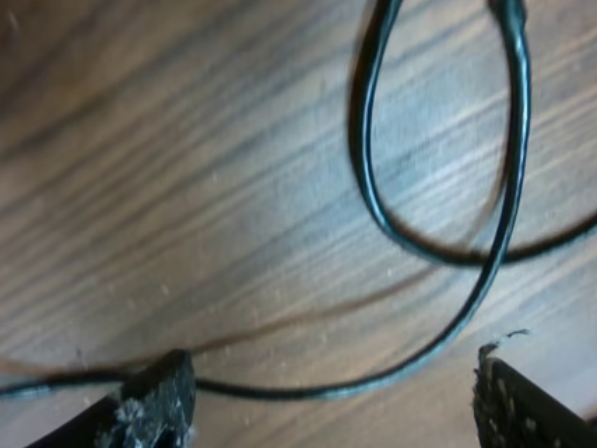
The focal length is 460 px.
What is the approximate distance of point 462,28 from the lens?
112mm

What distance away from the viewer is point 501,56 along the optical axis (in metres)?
0.118

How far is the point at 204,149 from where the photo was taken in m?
0.125

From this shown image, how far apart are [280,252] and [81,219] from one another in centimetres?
6.0

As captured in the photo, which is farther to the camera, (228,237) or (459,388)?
(459,388)

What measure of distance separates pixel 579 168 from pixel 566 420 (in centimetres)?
11.5

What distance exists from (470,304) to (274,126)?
12.1 cm

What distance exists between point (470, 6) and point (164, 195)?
0.315 feet

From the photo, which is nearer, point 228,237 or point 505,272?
point 228,237

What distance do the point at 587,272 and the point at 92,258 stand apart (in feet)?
0.644

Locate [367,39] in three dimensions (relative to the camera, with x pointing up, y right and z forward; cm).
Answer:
(4.6, 1.7, 11.1)

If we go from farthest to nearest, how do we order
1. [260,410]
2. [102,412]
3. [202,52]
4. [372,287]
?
[260,410] → [372,287] → [202,52] → [102,412]

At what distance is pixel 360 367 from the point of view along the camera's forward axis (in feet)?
0.688

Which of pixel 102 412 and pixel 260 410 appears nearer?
pixel 102 412

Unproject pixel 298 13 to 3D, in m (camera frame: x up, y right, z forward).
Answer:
(0.049, 0.000, 0.105)

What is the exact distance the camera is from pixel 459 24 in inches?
4.36

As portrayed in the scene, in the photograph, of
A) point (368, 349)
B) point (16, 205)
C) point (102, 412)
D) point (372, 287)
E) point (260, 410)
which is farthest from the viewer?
point (260, 410)

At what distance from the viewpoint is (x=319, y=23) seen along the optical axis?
10.7 cm

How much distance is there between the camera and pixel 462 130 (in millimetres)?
132

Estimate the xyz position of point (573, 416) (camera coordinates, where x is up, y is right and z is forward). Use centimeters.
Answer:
(-2.9, 4.1, 6.4)

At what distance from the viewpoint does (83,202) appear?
0.131m

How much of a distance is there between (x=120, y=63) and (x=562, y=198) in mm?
148

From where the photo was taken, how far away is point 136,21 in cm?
10.2
